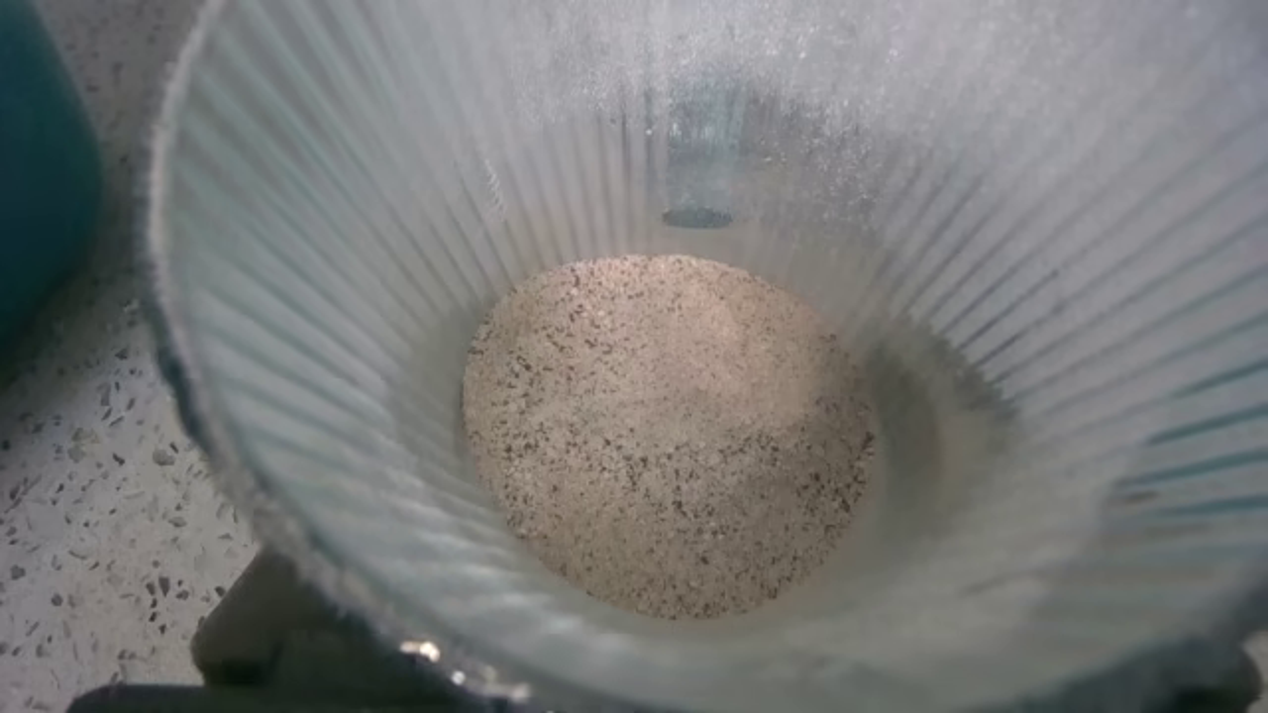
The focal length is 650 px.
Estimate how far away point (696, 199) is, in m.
0.142
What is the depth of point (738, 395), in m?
0.138
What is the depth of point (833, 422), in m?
0.136
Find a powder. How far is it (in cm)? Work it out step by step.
Pixel: (666, 412)
Opposite edges: (468, 436), (872, 436)
Apparent size = 872 - 468 = 404 px
Actual size ≈ 8.4 cm
Depth = focal length · actual size / apparent size = 650 · 8.4 / 404 = 13.5 cm
